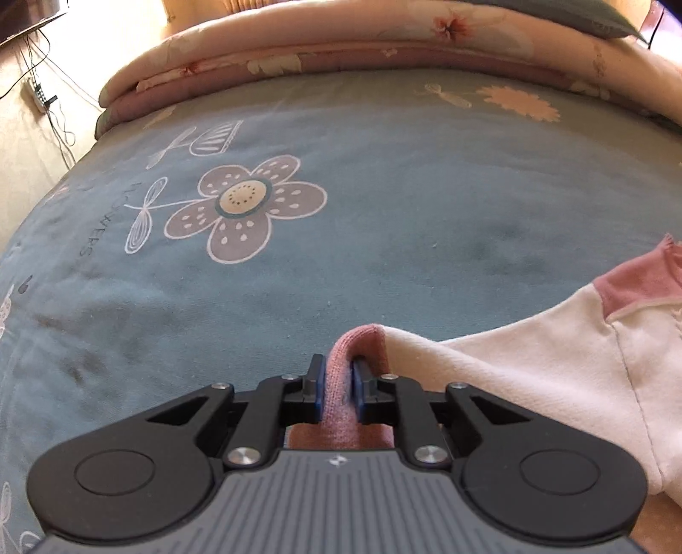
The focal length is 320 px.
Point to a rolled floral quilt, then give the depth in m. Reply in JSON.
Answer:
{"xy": [341, 56], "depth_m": 0.539}

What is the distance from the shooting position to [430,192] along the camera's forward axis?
26.5 centimetres

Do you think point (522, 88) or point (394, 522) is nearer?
point (394, 522)

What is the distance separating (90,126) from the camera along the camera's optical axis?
1003mm

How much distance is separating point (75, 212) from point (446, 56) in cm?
73.9

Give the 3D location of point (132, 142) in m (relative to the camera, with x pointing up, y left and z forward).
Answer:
(0.298, 0.427, 0.510)

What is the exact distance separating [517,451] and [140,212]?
0.404 meters

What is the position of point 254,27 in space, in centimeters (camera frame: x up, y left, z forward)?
(57.7, 18.5, 51.7)

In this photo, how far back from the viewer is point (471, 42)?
1.430 ft

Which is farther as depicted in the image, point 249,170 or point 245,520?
point 249,170

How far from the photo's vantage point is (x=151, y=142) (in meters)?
0.473

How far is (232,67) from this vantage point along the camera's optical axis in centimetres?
58.5

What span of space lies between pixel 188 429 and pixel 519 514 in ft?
0.240

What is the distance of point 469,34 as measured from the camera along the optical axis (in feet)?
1.383

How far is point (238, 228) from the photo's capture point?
26.9 centimetres

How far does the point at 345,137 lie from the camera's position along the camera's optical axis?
0.345 meters

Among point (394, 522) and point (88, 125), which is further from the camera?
point (88, 125)
